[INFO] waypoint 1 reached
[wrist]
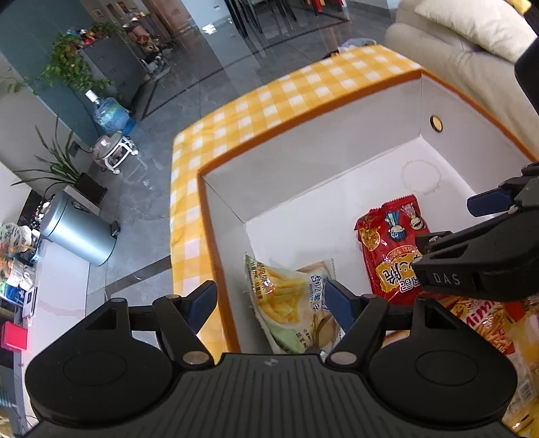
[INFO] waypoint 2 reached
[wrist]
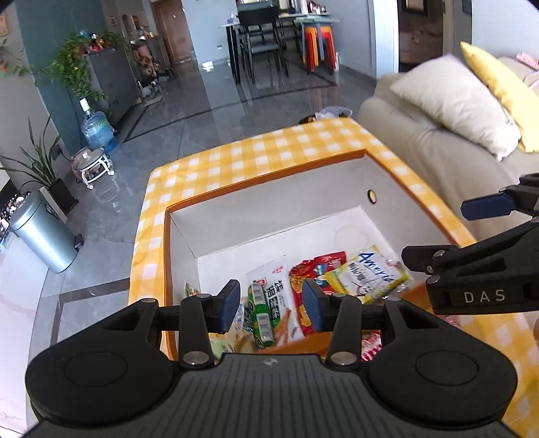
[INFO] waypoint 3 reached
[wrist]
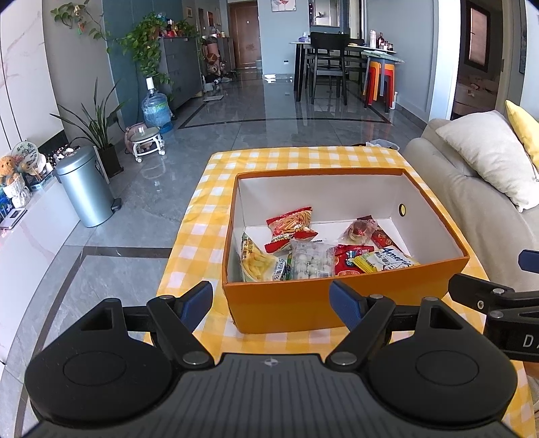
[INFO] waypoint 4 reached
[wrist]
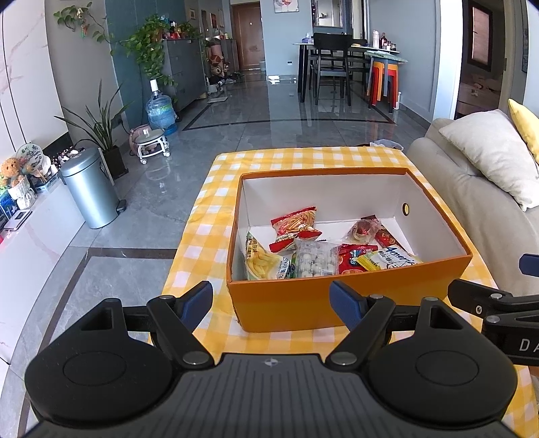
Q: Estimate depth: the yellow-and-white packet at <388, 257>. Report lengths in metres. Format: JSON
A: {"result_m": 0.336}
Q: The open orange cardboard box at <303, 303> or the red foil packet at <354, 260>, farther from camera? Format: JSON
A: {"result": "red foil packet"}
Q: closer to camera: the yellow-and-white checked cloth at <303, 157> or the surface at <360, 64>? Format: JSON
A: {"result": "yellow-and-white checked cloth at <303, 157>"}
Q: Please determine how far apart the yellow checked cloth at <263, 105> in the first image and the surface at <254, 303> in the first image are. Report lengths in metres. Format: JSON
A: {"result_m": 0.420}
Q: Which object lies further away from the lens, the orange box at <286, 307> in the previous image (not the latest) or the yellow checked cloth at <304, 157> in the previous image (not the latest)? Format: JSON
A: {"result": "yellow checked cloth"}
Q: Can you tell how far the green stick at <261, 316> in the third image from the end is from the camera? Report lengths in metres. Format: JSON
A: {"result_m": 0.274}
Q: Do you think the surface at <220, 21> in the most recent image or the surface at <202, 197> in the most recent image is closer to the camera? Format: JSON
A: {"result": "surface at <202, 197> in the most recent image"}
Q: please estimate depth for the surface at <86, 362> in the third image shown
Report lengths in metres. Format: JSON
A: {"result_m": 0.047}
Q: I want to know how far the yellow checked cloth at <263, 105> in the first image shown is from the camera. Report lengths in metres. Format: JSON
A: {"result_m": 0.479}
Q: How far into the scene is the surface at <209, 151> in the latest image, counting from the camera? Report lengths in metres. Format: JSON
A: {"result_m": 1.787}
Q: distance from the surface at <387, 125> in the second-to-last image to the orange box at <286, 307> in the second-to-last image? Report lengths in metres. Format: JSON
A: {"result_m": 2.395}
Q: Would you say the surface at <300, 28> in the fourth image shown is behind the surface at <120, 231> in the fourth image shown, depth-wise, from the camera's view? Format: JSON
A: {"result": true}
